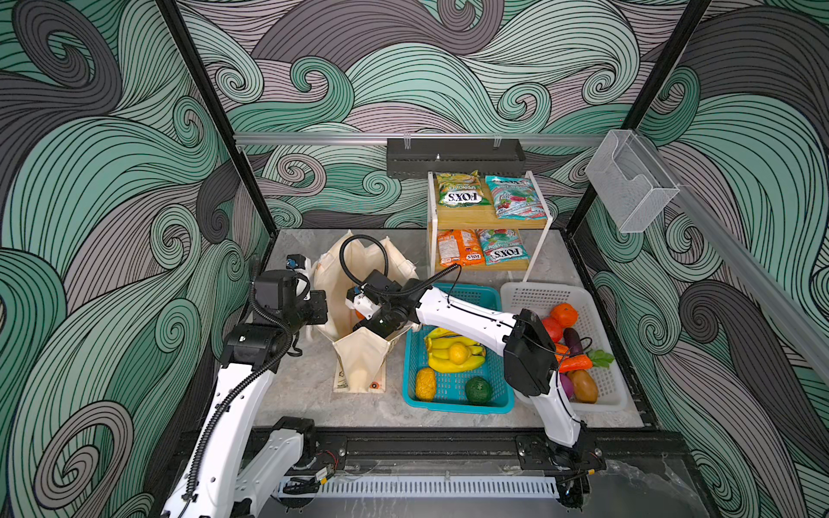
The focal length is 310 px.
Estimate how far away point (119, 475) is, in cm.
61.4
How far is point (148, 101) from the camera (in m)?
0.685
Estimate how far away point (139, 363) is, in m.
0.666
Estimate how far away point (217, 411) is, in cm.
41.6
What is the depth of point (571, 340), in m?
0.901
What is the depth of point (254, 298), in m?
0.514
